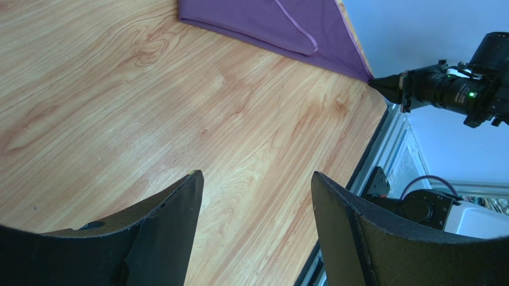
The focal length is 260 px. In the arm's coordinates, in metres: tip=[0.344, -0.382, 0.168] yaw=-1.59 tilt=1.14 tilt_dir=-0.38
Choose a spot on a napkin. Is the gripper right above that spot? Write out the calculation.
Napkin: pixel (265, 31)
Where the gripper would land: (166, 178)
Gap right in the image ~ 0.121 m
Gap up in the image ~ 0.207 m
Image right, in the arm's axes = (cos(yaw), sin(yaw)) = (cos(-1.59), sin(-1.59)) = (-0.019, -1.000)
Image up, in the arm's axes = (-sin(yaw), cos(yaw)) = (1.000, -0.019)
Move = gap right * image right + gap up * image up = 0.121 * (-0.019, -1.000) + 0.207 * (1.000, -0.019) = (0.205, -0.125) m
Goal = tip + move = (0.344, -0.382) + (0.205, -0.125) = (0.549, -0.507) m
Distance to move = sqrt(0.205**2 + (-0.125)**2) = 0.240 m
Lined up (within 0.02 m)? 0.240 >= 0.02, so no
